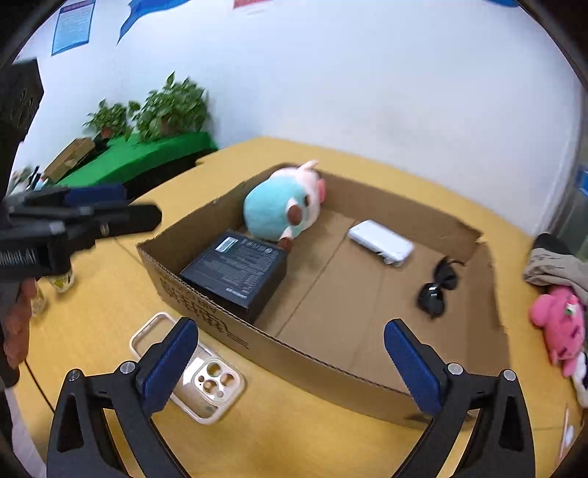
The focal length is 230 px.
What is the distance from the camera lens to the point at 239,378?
195 millimetres

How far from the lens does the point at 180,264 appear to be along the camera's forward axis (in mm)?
285

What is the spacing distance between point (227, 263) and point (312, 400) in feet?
0.59

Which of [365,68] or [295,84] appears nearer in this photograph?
[365,68]

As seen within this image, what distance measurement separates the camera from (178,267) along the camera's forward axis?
11.12 inches

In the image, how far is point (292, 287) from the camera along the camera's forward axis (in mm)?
292

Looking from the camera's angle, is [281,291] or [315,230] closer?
[281,291]

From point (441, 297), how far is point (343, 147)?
697mm

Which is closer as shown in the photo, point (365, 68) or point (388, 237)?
point (388, 237)

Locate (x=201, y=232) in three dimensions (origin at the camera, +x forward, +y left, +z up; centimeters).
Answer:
(30.1, 12.8, 2.9)

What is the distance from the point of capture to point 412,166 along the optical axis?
695 mm

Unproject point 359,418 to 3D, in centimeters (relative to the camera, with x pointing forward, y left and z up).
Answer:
(17.4, -6.8, -16.6)

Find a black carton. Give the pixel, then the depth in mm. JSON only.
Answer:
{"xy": [235, 268], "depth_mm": 251}

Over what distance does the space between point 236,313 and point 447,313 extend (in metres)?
0.29

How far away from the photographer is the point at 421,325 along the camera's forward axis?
0.25 metres

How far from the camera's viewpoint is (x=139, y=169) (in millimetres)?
767

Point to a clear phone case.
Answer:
[190, 371]

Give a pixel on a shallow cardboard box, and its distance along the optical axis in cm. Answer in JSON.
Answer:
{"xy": [330, 371], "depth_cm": 14.4}

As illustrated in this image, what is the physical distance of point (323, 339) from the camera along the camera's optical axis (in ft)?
0.78

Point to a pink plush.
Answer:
(562, 327)

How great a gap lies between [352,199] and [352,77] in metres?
0.56
